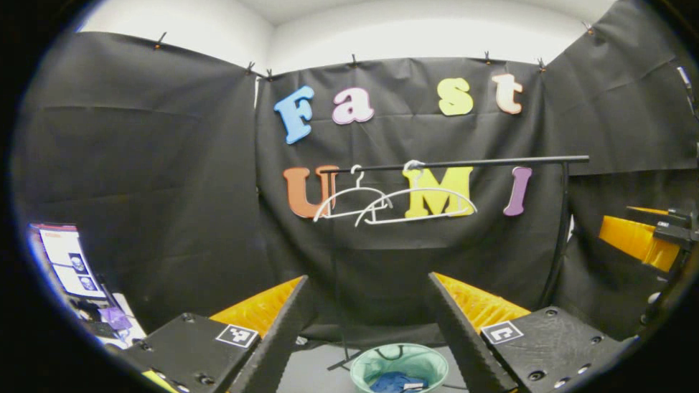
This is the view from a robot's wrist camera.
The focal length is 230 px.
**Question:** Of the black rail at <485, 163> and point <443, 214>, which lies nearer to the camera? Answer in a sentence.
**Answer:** In the depth comparison of the black rail at <485, 163> and point <443, 214>, the closer one is the black rail at <485, 163>.

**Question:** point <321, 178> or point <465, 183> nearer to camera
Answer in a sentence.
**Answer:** Of the two, point <321, 178> and point <465, 183>, the one nearest the camera is point <465, 183>.

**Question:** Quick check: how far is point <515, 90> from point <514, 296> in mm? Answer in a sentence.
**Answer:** Point <515, 90> and point <514, 296> are 1245 mm apart.

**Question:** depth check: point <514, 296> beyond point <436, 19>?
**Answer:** Nope

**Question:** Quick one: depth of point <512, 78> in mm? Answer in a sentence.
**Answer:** Seen from the camera, point <512, 78> lies at a depth of 753 mm.

